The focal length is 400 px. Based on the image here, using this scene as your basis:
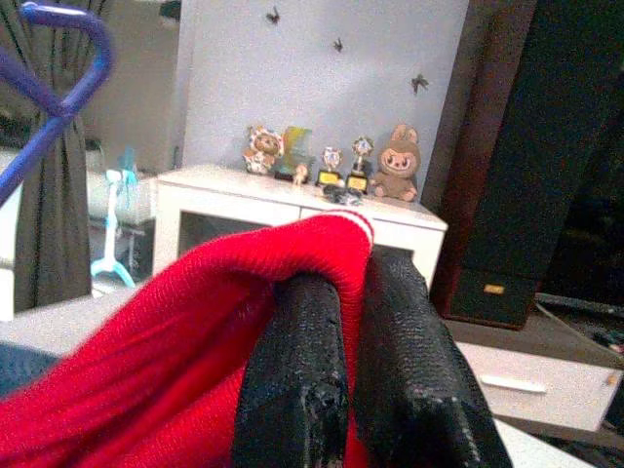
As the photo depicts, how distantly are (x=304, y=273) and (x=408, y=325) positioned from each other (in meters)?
0.023

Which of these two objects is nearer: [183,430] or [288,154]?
[183,430]

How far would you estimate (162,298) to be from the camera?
0.086 m

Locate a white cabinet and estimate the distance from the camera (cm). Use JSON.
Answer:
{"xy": [293, 209], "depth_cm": 97.2}

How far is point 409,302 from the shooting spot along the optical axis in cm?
7.1

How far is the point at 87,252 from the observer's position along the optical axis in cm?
126.6

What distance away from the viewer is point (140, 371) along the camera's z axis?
0.309 feet

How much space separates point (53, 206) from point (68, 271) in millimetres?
216

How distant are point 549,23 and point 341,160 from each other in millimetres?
643

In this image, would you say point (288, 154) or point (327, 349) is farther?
point (288, 154)

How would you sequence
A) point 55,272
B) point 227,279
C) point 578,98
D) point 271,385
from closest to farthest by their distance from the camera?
point 271,385, point 227,279, point 578,98, point 55,272

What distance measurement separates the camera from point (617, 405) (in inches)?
42.82

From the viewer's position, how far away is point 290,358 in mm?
61

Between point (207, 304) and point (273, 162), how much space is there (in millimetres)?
1159

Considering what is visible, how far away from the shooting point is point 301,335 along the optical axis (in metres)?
0.064

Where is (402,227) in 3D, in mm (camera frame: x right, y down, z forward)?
(221, -3, 970)

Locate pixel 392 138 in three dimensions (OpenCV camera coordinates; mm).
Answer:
(249, -280, 1225)

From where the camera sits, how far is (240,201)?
969mm
